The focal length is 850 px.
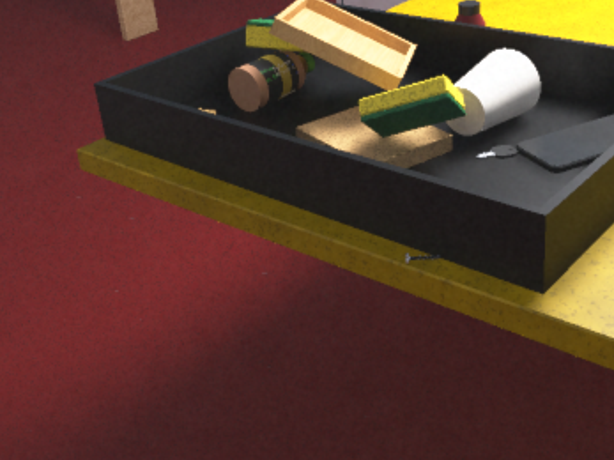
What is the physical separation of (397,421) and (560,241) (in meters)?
0.882

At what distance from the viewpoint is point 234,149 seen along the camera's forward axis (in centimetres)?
89.8

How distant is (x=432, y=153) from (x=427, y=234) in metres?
0.190

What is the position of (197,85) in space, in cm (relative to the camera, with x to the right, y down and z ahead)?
(-14.7, -19.4, 114.1)

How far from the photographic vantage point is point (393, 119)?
890 mm

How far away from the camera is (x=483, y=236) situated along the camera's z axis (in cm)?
71.7

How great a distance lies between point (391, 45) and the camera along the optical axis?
1102 mm

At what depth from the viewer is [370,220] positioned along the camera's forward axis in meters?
0.803

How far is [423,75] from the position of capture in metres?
1.155

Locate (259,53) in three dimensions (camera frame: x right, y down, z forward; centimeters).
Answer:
(-6.9, -25.2, 121.0)

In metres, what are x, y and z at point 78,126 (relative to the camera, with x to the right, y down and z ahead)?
(-0.758, -0.346, 2.847)

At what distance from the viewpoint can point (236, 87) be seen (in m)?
1.092

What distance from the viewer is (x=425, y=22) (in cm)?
113.9

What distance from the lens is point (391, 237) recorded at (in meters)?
0.794

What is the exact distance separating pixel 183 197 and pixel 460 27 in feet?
1.447
